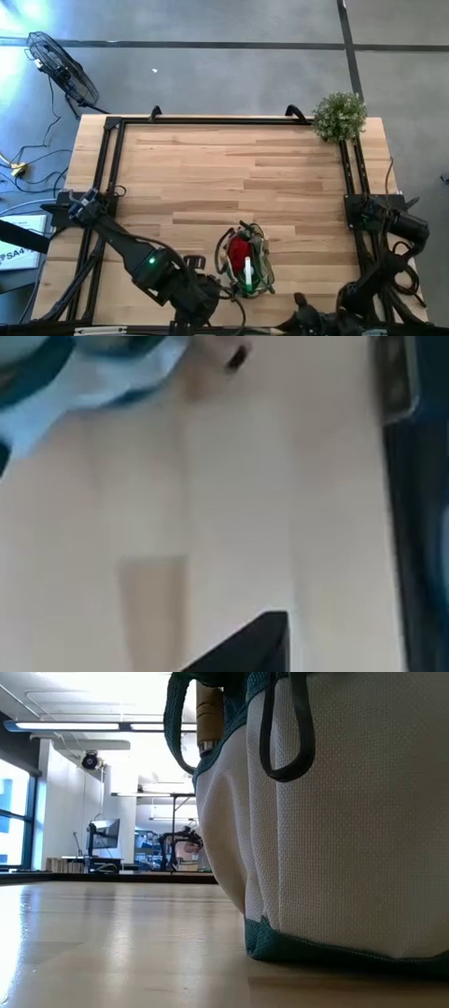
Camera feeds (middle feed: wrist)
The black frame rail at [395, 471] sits 0.320 meters from the camera.
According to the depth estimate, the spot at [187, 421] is 0.318 meters from the camera.
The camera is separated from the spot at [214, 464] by 0.318 meters.
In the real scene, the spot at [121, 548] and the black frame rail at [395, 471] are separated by 0.138 meters, point to point.
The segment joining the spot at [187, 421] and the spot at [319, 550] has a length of 0.088 meters.
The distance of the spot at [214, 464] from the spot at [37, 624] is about 0.110 meters.
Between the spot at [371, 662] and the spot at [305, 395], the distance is 0.138 meters.
